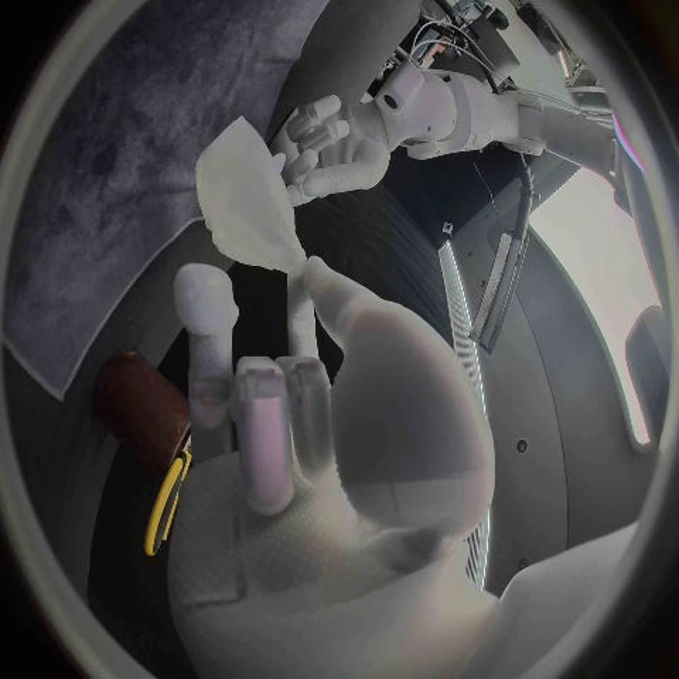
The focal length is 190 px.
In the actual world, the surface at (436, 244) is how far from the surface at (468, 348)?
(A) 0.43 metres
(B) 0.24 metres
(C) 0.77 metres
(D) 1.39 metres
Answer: D
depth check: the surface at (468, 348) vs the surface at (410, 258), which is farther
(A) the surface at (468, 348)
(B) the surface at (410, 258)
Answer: B
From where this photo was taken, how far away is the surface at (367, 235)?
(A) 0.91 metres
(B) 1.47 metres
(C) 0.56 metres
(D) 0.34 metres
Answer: B
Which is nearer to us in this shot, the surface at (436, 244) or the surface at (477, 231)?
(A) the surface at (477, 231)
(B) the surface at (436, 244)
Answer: A
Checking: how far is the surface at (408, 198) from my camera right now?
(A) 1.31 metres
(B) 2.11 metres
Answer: B
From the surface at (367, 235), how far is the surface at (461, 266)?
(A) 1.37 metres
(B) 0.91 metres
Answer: A
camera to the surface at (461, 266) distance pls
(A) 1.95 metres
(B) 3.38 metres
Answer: A
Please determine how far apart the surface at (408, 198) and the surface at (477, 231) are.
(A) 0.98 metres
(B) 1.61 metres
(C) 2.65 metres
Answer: A
